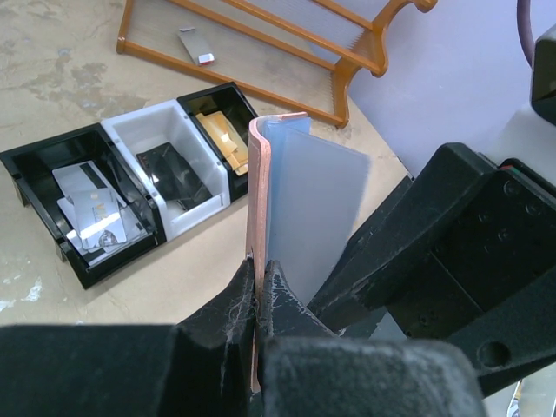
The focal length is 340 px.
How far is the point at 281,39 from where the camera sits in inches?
32.46

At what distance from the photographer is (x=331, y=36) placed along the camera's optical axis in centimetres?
78.2

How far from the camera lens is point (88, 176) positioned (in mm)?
481

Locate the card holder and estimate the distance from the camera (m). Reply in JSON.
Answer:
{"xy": [256, 191], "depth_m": 0.113}

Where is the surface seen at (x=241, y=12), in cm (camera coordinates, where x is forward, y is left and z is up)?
(78.7, 9.5, 46.7)

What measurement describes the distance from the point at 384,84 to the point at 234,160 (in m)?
0.489

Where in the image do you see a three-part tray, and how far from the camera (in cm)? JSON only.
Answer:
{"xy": [117, 139], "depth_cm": 45.6}

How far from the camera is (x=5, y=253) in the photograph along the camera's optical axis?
1.359ft

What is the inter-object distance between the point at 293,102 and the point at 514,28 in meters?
0.445

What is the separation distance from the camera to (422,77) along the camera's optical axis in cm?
79.0

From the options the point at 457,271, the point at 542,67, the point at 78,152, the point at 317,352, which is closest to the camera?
the point at 317,352

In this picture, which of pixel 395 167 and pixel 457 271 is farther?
pixel 395 167

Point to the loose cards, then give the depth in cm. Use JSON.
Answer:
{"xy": [91, 213], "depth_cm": 46.3}

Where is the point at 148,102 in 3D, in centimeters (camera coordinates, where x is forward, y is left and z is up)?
(58.8, 23.5, 19.1)

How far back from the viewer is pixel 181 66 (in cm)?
62.9

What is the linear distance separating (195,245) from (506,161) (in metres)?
0.467

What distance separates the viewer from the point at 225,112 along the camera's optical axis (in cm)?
63.4

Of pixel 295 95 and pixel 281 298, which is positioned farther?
pixel 295 95

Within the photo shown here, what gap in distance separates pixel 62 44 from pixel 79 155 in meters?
0.224

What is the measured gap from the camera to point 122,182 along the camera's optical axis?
0.473 meters
